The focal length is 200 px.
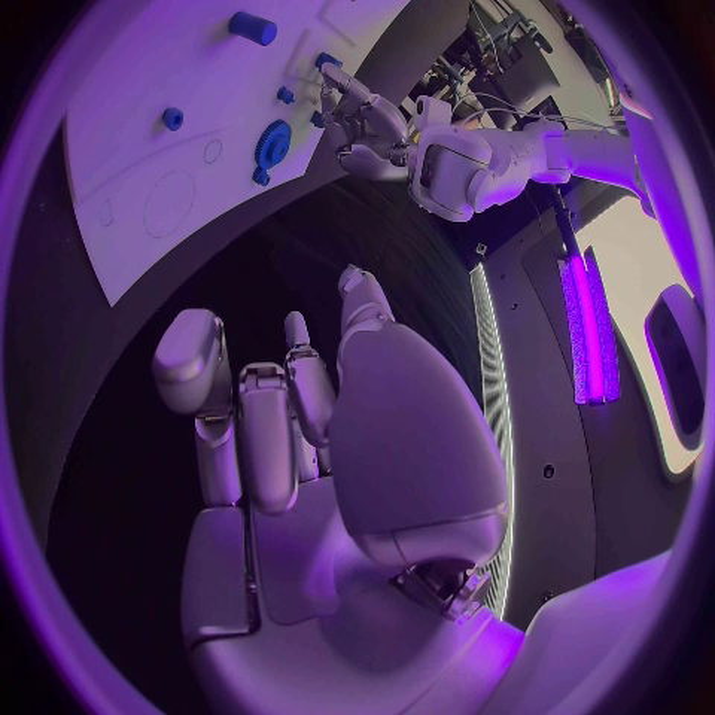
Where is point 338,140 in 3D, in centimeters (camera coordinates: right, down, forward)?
(-3.3, -42.1, 37.9)

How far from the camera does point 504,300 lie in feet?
5.82

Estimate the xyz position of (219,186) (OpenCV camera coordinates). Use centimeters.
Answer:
(-16.3, -16.8, 18.1)

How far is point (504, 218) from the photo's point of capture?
6.604ft

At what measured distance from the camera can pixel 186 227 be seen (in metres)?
0.17

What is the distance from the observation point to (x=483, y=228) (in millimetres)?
2132

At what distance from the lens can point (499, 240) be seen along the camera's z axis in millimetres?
2137

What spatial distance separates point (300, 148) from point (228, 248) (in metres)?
0.19

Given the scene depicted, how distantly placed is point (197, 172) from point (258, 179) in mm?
109

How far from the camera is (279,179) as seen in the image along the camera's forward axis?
0.968 feet

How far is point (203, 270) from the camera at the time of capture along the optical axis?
0.874 ft

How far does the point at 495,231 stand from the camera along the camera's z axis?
83.06 inches

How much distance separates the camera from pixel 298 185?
1.318ft

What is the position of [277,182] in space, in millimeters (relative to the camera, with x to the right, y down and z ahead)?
(-136, -256, 299)
